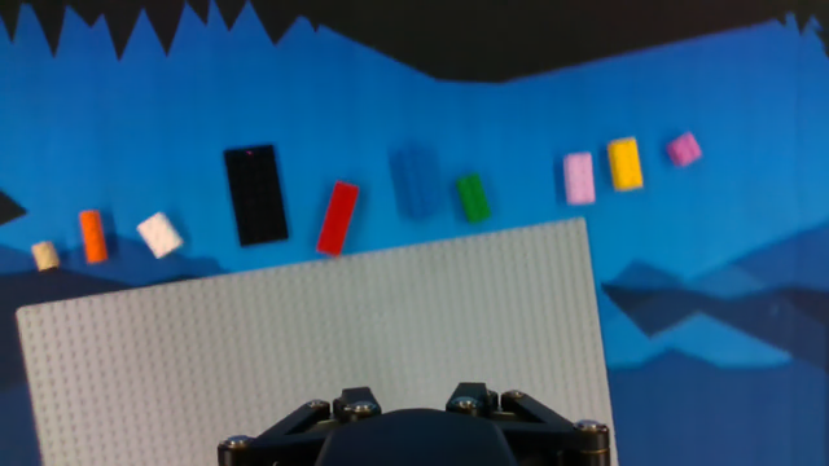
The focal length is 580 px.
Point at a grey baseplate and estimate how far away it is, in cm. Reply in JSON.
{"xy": [324, 338], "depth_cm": 39.9}
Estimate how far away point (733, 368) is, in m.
0.428
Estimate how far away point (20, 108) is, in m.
0.375
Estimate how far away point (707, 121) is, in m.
0.419
